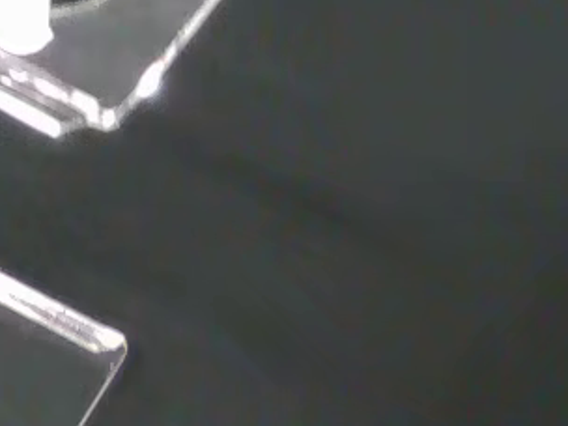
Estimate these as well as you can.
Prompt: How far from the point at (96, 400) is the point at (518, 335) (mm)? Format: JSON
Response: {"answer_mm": 184}

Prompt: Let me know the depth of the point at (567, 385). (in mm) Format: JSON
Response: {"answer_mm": 472}

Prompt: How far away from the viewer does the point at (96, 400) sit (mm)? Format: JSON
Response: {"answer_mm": 401}

